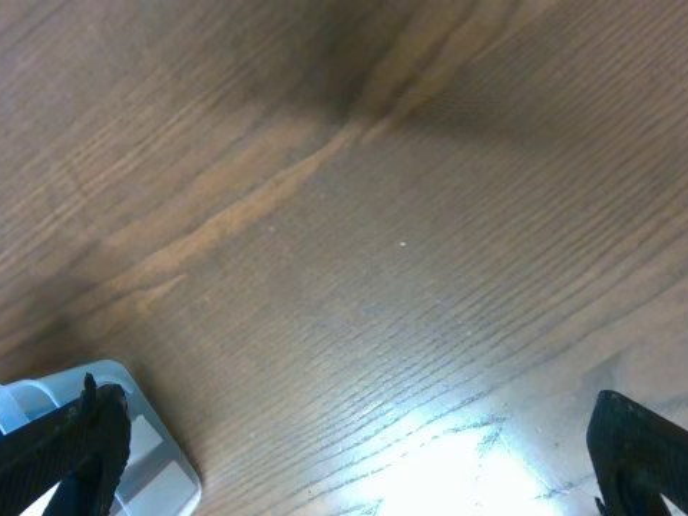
whats closer to the camera point (26, 263) or point (572, 75)
Return JSON.
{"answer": "point (572, 75)"}

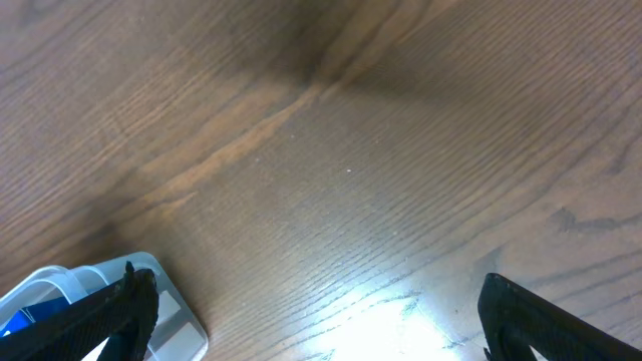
whats closer to the camera point (64, 14) or point (490, 89)
Return JSON.
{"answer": "point (490, 89)"}

